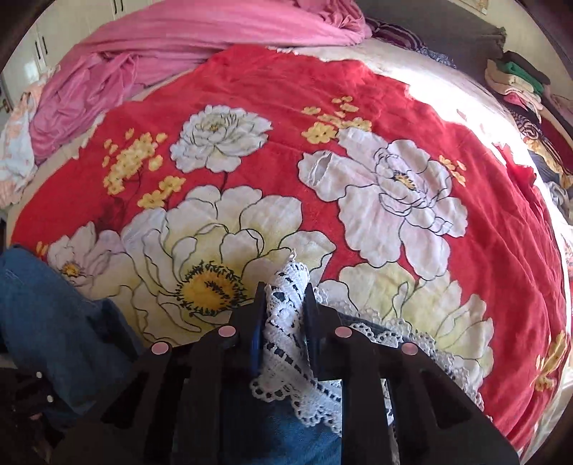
is the spot at 344,56 behind the bed at 358,107 depth-wise
=> Yep
Estimate the distance from the camera to the spot at 440,235. Tell me briefly.
=> Roughly 15.3 cm from the viewpoint.
Distance of the spot at 240,115 from the lens? Answer in a sentence.
=> The spot at 240,115 sits about 21.4 cm away.
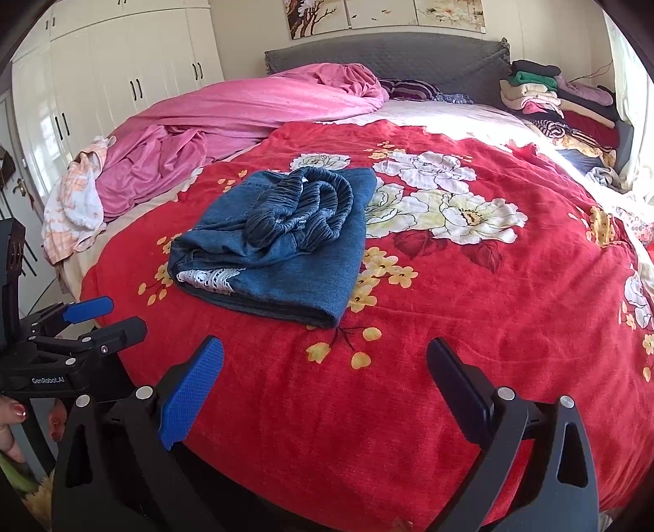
is the rumpled pink duvet at 245,121 behind the grey headboard at 389,55 depth-wise
=> Nope
Estimate the distance from the camera to the spot at 469,201. Tell me briefly.
=> Roughly 29.3 cm from the viewpoint.
Distance of the spot at 469,300 from the lens? Answer in a sentence.
=> The spot at 469,300 sits about 17.6 cm away.
